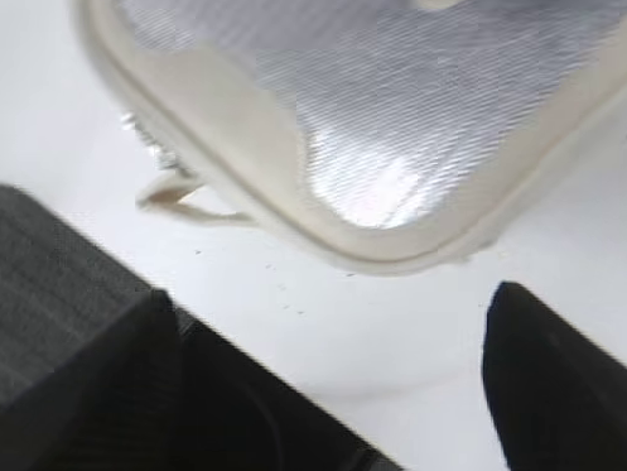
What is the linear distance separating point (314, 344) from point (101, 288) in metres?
1.173

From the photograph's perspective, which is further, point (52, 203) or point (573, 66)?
point (52, 203)

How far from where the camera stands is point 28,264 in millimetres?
1465

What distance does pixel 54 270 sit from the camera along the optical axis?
1.445 meters

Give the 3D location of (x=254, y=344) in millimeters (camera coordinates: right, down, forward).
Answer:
(-33, 60, 349)

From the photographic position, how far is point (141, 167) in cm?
36.4

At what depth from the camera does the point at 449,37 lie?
172 millimetres

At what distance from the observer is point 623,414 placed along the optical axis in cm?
7.6

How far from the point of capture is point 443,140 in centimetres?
17.1

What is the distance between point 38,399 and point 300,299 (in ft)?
0.840

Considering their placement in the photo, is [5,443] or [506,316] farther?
[506,316]

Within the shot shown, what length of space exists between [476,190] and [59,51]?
0.302 m

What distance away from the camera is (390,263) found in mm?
178

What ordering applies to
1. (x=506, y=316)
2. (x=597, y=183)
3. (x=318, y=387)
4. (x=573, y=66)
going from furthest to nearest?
(x=318, y=387) → (x=597, y=183) → (x=573, y=66) → (x=506, y=316)

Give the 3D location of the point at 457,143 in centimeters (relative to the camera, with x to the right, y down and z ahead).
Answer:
(4.0, -2.6, 17.0)

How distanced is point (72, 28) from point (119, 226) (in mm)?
121

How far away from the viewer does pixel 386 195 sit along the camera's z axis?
177mm

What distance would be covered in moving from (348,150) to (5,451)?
0.127m

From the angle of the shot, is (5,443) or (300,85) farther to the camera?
(300,85)

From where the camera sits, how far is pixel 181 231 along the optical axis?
1.176 ft

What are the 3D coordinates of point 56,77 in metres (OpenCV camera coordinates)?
(-0.154, -0.095, 0.378)

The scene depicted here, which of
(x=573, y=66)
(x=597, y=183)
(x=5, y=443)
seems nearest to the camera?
(x=5, y=443)
